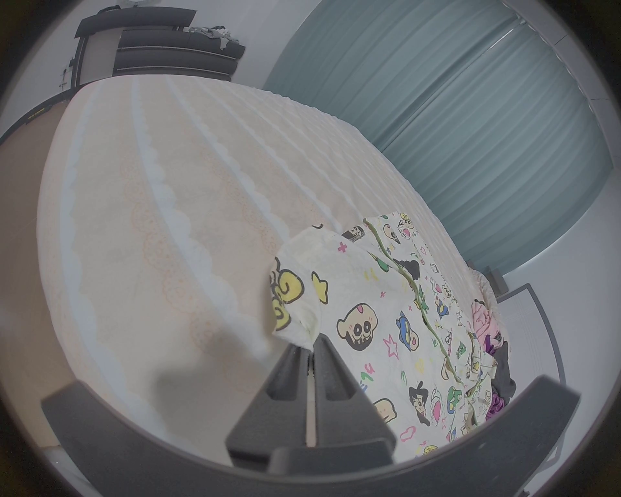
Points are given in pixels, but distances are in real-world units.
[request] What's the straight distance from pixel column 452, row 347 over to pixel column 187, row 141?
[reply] Roughly 48.6cm
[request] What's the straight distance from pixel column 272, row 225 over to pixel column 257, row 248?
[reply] Roughly 2.9cm
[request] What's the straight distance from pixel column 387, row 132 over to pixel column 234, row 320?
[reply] Roughly 162.7cm
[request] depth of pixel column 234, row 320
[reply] Roughly 8.8cm
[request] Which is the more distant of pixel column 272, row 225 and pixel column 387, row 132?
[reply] Pixel column 387, row 132
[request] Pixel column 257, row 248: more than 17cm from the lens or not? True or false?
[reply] False
